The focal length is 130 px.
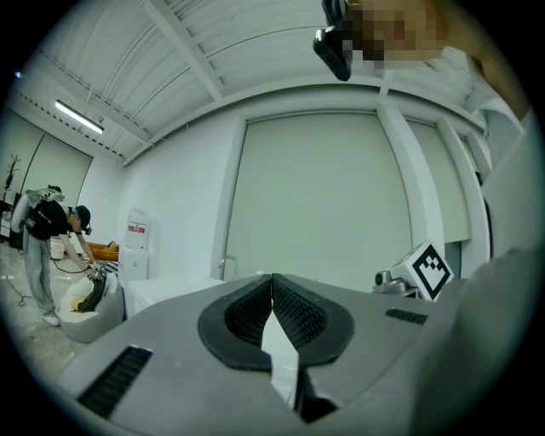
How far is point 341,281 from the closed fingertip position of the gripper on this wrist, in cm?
95.9

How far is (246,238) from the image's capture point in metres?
1.08

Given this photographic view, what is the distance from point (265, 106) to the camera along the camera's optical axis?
1269 mm

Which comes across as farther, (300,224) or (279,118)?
(279,118)

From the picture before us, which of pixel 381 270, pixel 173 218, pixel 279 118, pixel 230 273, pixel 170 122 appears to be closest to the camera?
pixel 381 270

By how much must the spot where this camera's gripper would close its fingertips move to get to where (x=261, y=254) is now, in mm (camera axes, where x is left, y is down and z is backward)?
(98, 260, -903)

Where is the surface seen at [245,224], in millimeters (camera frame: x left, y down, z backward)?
(234, 78, -1121)

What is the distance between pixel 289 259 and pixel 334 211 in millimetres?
510

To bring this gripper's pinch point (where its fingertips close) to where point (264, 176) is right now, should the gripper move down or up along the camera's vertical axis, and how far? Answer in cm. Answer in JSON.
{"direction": "up", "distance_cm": 42.9}

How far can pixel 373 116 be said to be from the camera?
107.0 cm

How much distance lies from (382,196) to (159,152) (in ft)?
11.13

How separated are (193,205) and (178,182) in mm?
511

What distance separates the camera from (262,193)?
3.798 feet

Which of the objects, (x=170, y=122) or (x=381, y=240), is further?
(x=170, y=122)

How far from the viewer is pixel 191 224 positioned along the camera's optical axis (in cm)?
110.0

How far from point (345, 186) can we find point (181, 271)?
165.7cm

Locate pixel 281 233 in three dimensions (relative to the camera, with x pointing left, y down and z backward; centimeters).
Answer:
(-7.5, 14.6, -101.7)

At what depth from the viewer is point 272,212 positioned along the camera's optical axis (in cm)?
108.6

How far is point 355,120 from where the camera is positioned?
1.12 m

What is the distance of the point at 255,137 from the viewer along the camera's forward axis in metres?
1.39

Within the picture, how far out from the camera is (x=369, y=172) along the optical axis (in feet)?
3.12

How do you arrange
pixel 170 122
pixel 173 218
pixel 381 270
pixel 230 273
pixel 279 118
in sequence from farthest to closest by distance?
pixel 170 122
pixel 279 118
pixel 173 218
pixel 230 273
pixel 381 270

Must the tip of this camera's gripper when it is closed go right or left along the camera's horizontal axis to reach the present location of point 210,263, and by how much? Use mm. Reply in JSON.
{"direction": "left", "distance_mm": 499}

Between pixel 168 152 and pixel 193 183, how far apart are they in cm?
126.4

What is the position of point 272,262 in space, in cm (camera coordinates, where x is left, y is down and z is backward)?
(-0.6, 37.0, -97.1)

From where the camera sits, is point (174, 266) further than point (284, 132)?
No

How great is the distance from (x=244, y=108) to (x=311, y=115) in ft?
2.75
